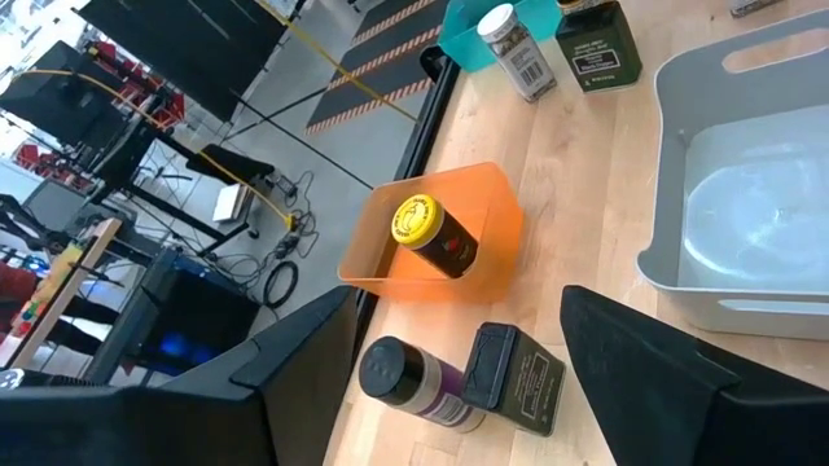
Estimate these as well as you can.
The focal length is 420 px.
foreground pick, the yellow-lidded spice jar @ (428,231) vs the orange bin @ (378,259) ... yellow-lidded spice jar
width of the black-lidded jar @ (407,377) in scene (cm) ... 4.2
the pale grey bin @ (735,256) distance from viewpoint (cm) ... 29.0
